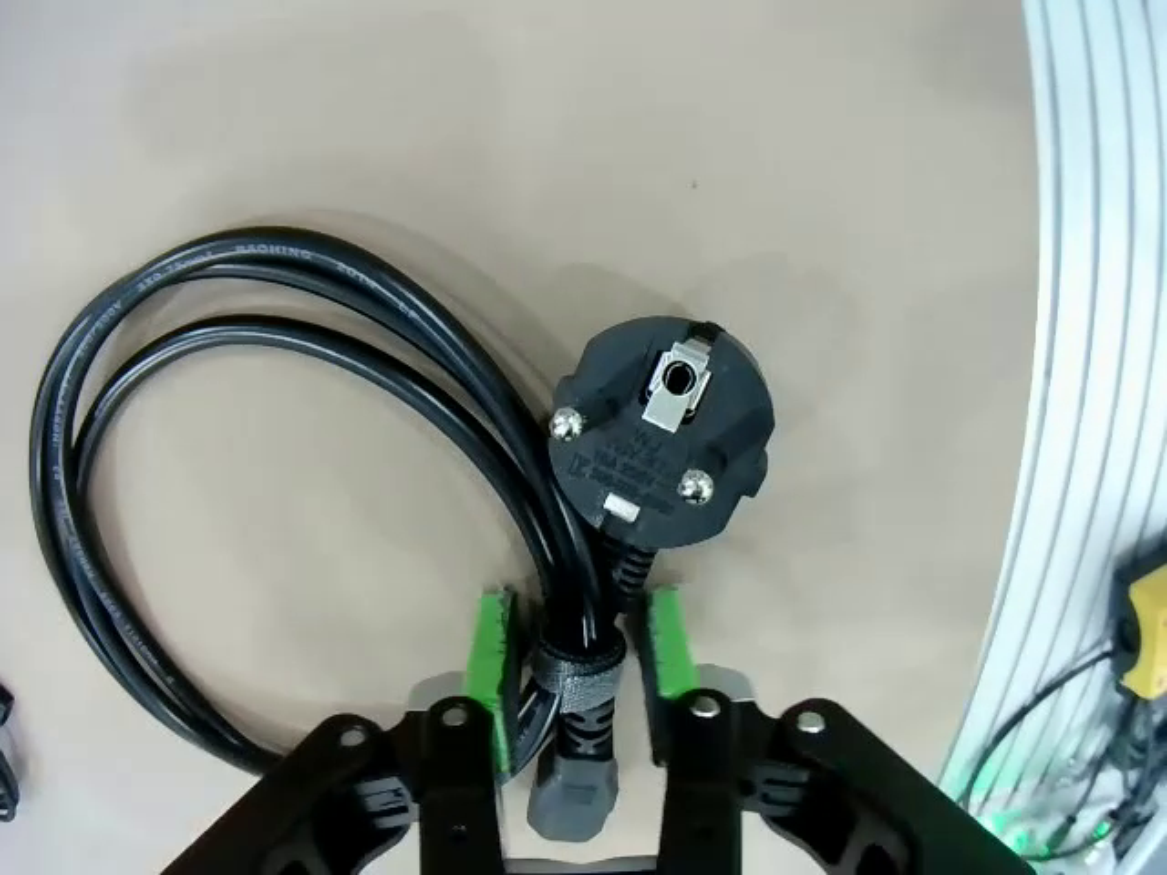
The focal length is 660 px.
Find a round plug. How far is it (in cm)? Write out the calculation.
Position in the image: (666, 432)
Endpoints: (641, 548), (679, 318)
Size in the image = sqrt((679 - 641)^2 + (548 - 318)^2) = 233 px
Physical size: about 3.8 cm
Distance = focal length * physical size / size in the image = 660 * 3.8 / 233 = 10.8 cm
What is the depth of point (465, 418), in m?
0.13
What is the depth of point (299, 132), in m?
0.12
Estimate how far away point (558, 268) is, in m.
0.13
